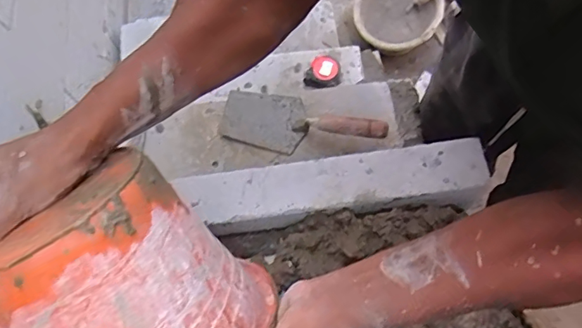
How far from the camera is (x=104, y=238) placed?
35.4 cm

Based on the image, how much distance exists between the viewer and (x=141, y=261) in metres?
0.370

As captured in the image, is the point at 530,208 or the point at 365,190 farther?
the point at 365,190

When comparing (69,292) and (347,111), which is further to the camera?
(347,111)

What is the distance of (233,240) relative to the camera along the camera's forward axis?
73.8 centimetres

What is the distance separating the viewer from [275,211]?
0.694m

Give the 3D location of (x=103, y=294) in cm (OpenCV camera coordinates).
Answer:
(-13.2, 9.2, 35.1)

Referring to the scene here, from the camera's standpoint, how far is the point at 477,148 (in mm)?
713

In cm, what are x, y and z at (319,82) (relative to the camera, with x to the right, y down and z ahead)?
(7.1, -20.1, 121.2)

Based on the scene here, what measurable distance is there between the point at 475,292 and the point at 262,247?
40.7 centimetres

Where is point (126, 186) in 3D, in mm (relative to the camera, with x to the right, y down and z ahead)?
(-125, 17, 381)

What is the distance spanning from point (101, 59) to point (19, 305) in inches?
44.88

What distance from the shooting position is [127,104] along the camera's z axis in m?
0.440

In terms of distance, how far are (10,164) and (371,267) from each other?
1.033ft

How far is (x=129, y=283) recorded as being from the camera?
0.361 meters

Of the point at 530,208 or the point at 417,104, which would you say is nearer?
the point at 530,208

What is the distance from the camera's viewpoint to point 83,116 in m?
0.431

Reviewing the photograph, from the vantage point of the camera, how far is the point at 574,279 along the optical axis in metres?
0.359

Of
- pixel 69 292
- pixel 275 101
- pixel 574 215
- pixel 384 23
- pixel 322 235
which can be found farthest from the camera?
pixel 384 23

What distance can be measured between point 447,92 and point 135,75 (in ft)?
1.685

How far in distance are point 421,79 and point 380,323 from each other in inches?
47.93

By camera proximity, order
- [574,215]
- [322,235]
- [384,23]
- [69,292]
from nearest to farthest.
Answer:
[69,292], [574,215], [322,235], [384,23]

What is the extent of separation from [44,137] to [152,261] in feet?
0.481
